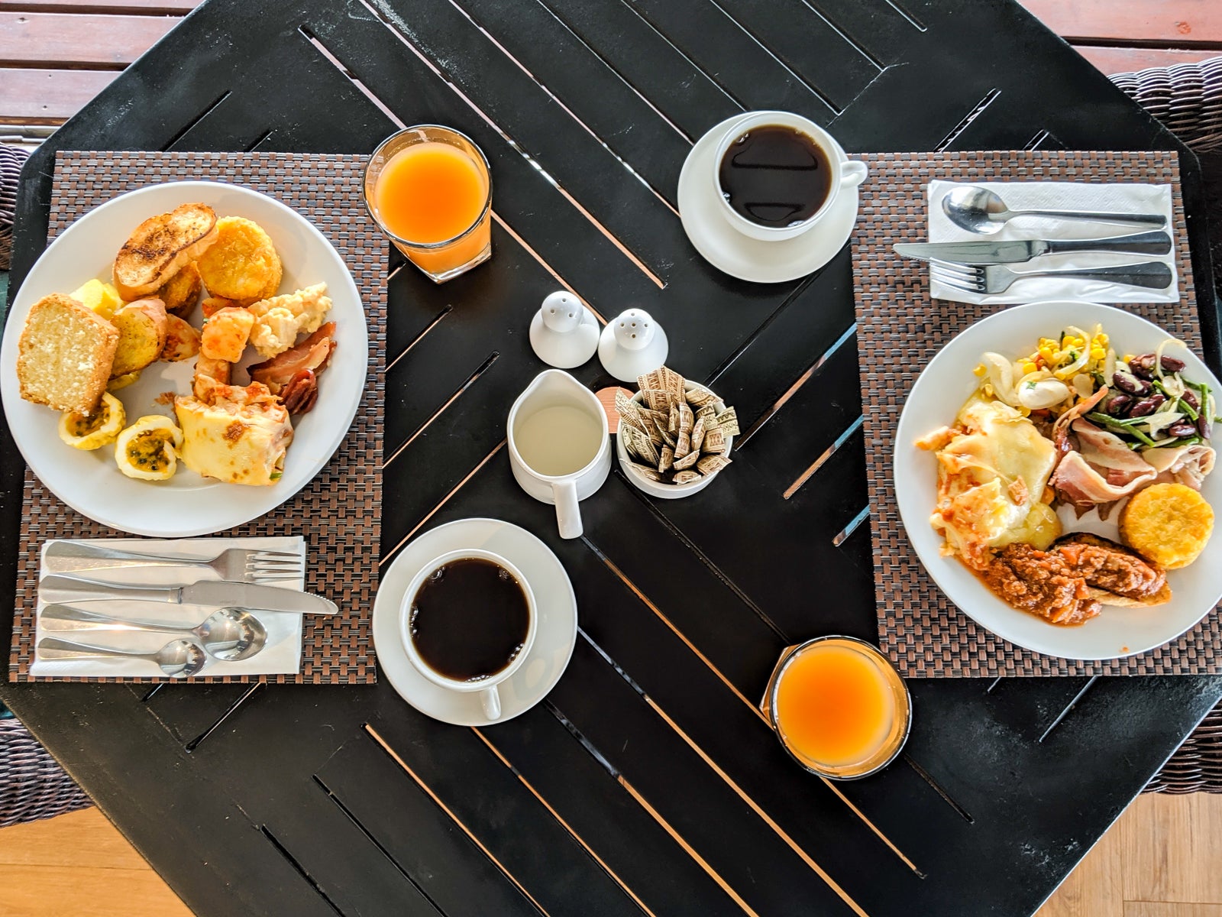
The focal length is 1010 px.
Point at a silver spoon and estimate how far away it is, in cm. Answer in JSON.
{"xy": [214, 630], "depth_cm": 79.9}
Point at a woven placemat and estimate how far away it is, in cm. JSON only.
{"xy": [346, 472], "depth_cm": 82.9}
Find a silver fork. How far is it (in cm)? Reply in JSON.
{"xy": [218, 564], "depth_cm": 79.9}
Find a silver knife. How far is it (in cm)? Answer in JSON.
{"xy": [187, 596], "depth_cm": 79.2}
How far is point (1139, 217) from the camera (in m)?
0.849
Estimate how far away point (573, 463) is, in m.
0.797
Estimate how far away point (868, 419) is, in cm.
84.0
